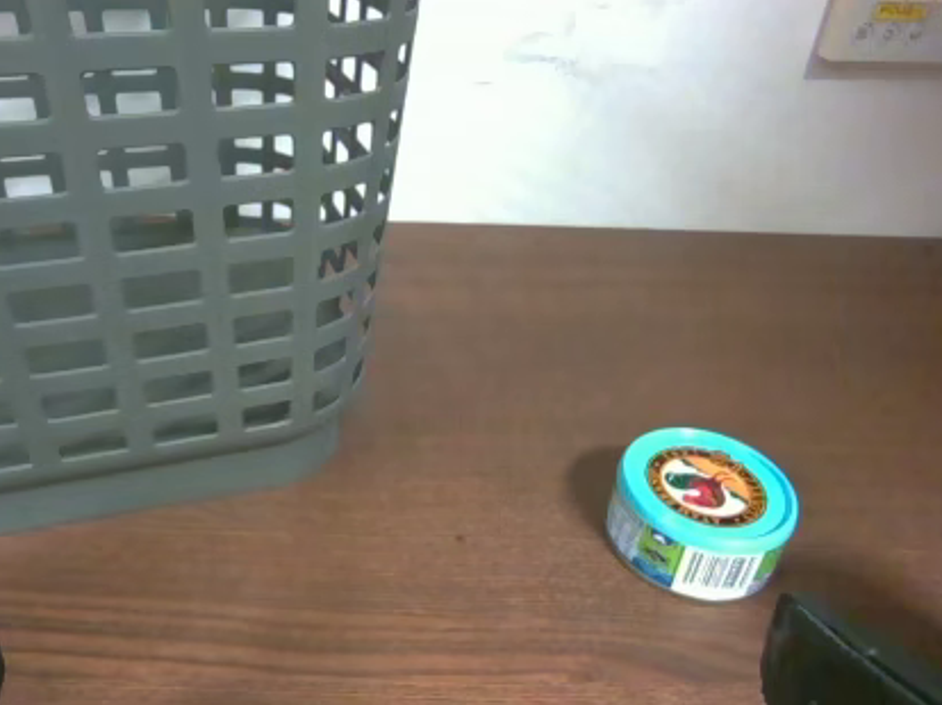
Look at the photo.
**What horizontal-and-vertical displacement aligns the gripper with the basket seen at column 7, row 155? Roughly is fine. Answer in a sentence.**
In its own frame, the gripper should go toward the basket by 110 millimetres to the left and 37 millimetres up.

**What's the spacing between the jaw tips and the small jar seen at column 704, row 499? Roughly is fine. Reply in plain English.**
Straight-line range from the fingertips to the small jar seen at column 704, row 499: 253 millimetres.

**What's the approach-axis offset to the basket from the fingertips? Roughly is fine. Answer in a sentence.**
Depth-wise, along the approach, the basket lies in front of the fingers by 144 millimetres.

